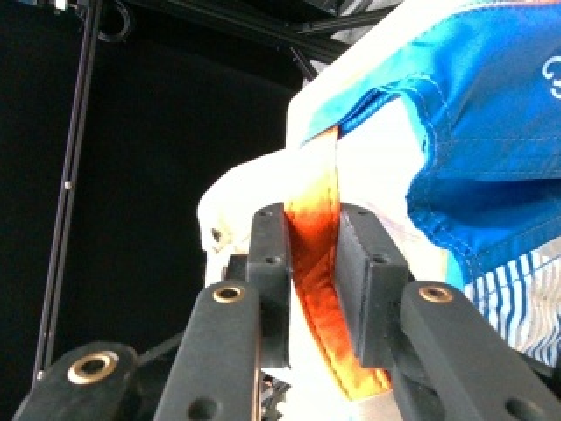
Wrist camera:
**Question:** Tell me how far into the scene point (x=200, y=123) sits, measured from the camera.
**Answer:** The depth is 145 cm.

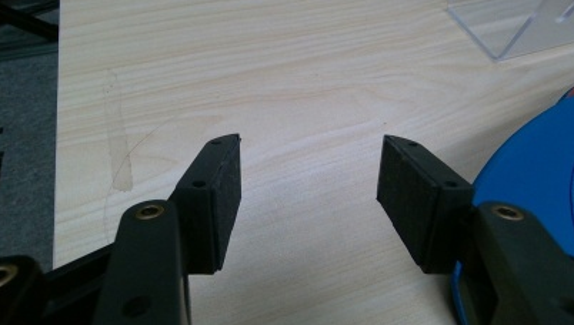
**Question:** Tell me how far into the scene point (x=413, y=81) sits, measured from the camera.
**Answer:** The depth is 20 cm.

